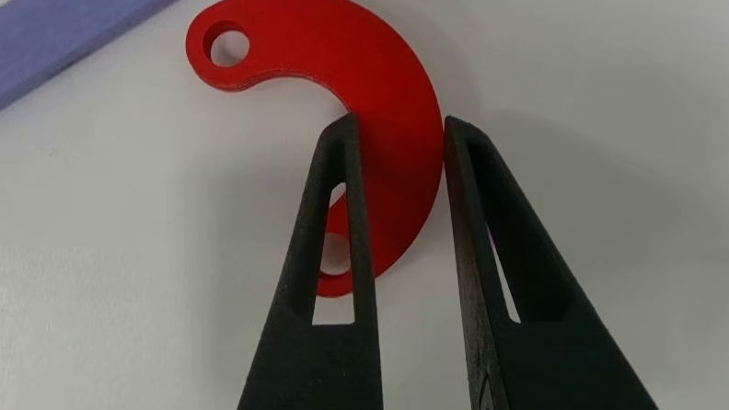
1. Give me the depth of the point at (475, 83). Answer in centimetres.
14.1 cm
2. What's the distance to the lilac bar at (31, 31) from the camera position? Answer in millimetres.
134 mm
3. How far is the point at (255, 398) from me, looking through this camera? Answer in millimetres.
72 mm
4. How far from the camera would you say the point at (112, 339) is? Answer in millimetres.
142 mm
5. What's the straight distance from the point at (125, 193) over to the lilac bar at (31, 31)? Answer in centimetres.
4.3 cm
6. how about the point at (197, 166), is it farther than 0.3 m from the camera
No
